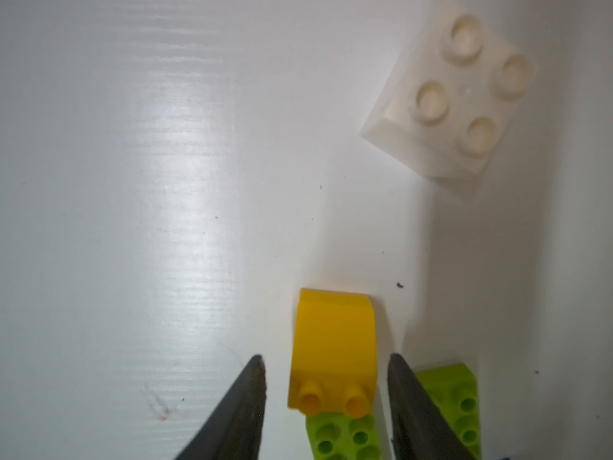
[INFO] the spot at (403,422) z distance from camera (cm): 7
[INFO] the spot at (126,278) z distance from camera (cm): 11
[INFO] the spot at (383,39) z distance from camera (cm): 9
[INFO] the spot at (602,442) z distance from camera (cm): 13
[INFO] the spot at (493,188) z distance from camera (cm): 11
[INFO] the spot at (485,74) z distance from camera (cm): 7
